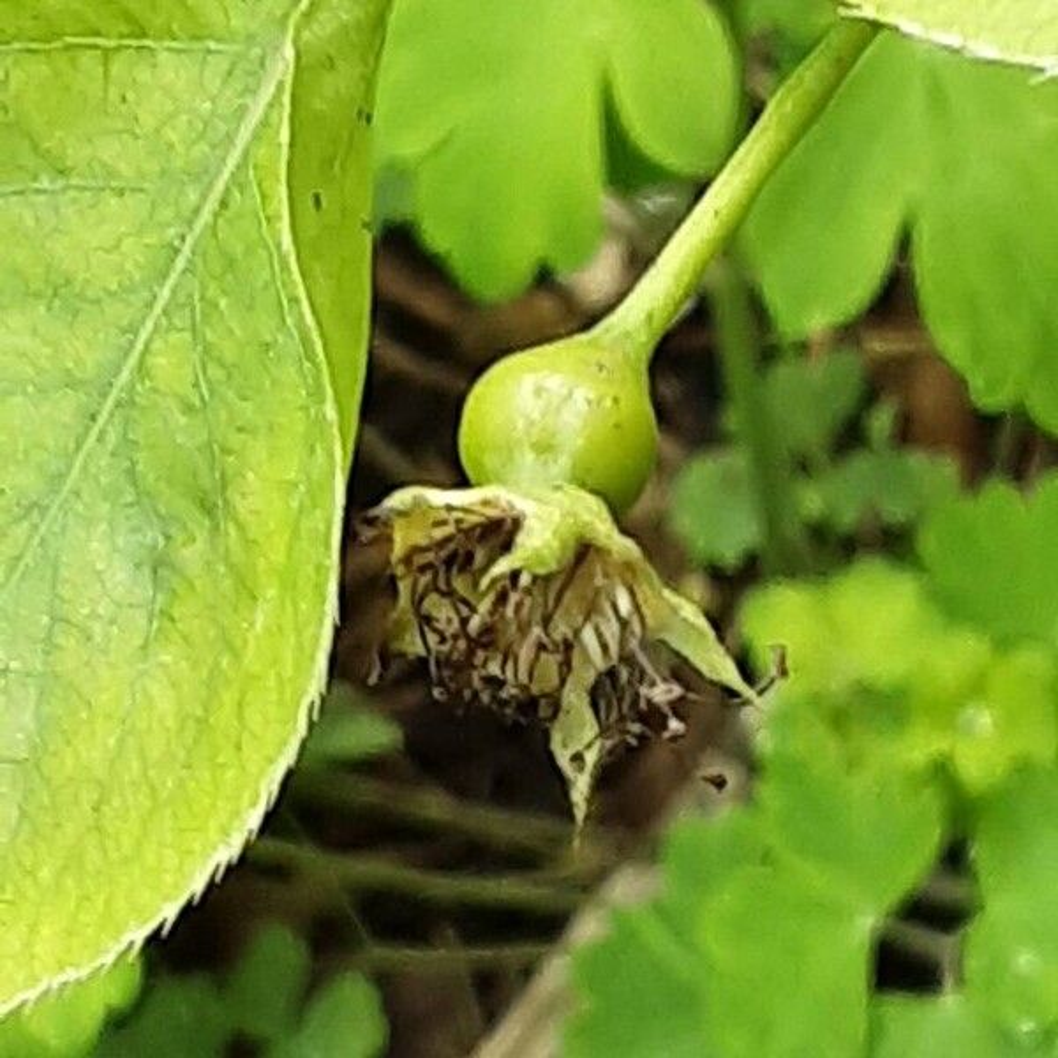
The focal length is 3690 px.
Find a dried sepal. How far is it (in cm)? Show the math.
Pixel: (543, 618)
Opposite edges: (378, 508), (752, 699)
Size in pixels = √((752 − 378)² + (699 − 508)²) = 420 px
Physical size ≈ 2.1 cm
Distance = focal length × physical size / size in pixels = 3690 × 2.1 / 420 = 18.4 cm
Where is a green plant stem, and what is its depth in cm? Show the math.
Pixel: (734, 194)
Opposite edges: (618, 346), (861, 22)
Size in pixels = √((861 − 618)² + (346 − 22)²) = 405 px
Physical size ≈ 2.0 cm
Distance = focal length × physical size / size in pixels = 3690 × 2.0 / 405 = 18.2 cm
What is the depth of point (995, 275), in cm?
23.7
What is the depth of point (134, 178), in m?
0.17
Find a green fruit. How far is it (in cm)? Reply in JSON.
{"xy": [563, 422], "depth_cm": 17.3}
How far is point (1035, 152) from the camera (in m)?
0.23
